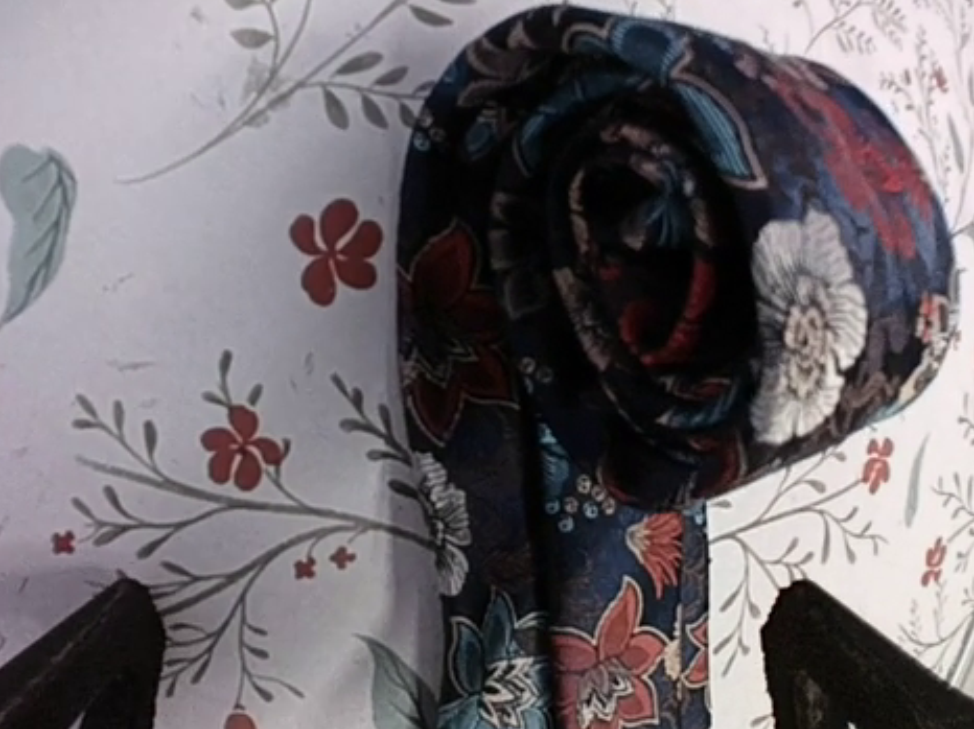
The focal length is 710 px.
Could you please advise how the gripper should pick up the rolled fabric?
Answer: Grip the coiled part gently from both sides so that it doesn't unroll or crease.
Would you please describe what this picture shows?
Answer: A partly rolled-up strip of dark blue floral fabric, possibly a necktie, lies on a pale surface with a floral pattern, with two dark gripper fingers at the bottom corners.
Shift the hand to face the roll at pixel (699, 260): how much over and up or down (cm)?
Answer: Right by 2.6 cm, up by 5.5 cm.
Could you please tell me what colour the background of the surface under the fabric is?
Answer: White or very pale.
